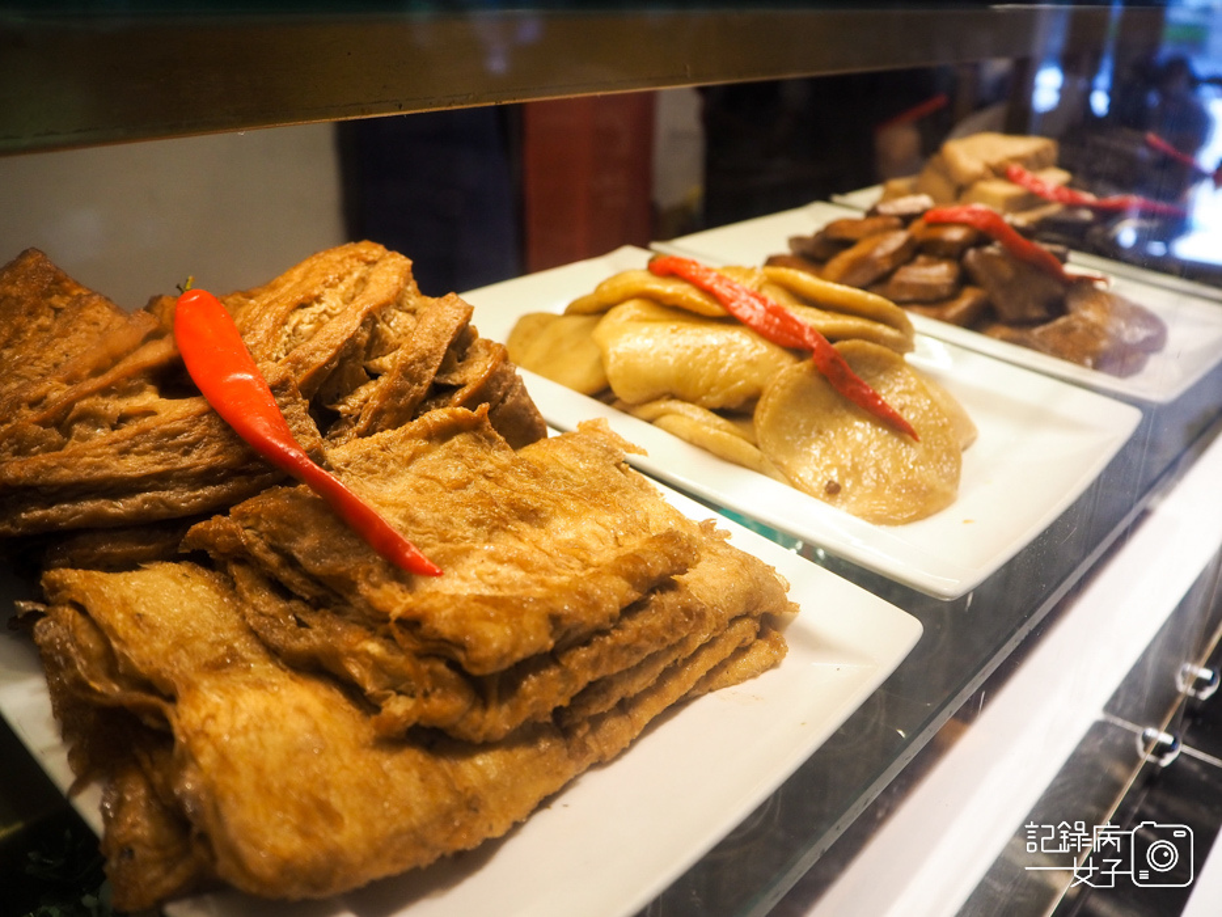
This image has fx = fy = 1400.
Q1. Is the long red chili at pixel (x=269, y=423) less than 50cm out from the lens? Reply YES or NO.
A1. YES

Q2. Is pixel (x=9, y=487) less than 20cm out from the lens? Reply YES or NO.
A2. NO

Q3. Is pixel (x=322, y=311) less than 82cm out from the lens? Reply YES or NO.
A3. YES

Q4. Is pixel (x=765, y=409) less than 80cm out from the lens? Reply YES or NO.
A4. YES

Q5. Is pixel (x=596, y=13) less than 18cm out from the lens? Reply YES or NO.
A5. NO

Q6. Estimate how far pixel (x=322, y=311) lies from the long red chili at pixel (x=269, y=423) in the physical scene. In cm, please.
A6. approx. 4.8cm

